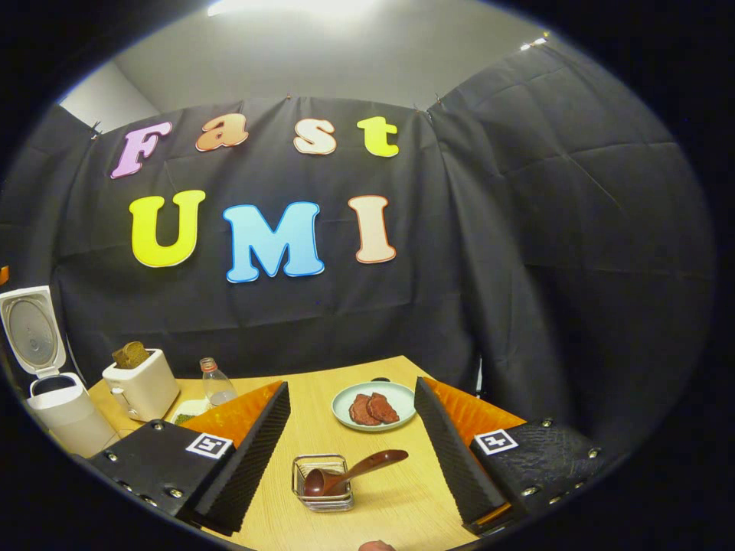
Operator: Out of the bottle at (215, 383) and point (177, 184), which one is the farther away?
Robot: Point (177, 184)
